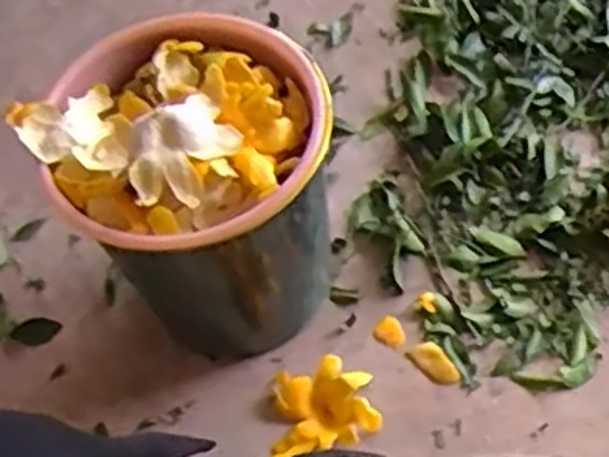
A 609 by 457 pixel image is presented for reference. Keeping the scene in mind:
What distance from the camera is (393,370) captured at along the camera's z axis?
83.1cm

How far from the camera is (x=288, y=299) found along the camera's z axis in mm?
861

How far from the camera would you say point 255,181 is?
0.69 metres

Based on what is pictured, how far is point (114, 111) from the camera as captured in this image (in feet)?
2.51

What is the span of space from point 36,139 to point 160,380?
254 millimetres

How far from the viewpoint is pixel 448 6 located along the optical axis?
1.06 metres

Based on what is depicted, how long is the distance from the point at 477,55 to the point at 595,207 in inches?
9.14

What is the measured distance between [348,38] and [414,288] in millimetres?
331

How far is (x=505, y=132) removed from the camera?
37.62 inches

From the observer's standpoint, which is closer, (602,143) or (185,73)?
(185,73)

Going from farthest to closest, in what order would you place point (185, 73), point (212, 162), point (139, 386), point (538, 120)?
point (538, 120) → point (139, 386) → point (185, 73) → point (212, 162)

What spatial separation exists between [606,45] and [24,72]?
0.67 metres

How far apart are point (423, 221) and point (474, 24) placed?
0.875 ft

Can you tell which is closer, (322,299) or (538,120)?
(322,299)

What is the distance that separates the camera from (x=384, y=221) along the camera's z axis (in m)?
0.92

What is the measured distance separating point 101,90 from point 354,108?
0.32 metres

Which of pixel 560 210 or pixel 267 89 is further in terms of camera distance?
pixel 560 210

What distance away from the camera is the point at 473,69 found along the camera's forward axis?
101.4 centimetres

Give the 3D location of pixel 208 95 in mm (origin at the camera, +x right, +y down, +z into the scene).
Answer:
(-71, -100, 720)

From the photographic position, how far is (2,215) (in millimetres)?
988

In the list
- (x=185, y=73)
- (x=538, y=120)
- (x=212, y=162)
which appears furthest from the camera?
(x=538, y=120)

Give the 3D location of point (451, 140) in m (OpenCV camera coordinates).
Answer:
(0.154, -0.092, 0.957)

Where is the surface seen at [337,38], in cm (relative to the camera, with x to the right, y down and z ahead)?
(4.0, -21.5, 106.4)
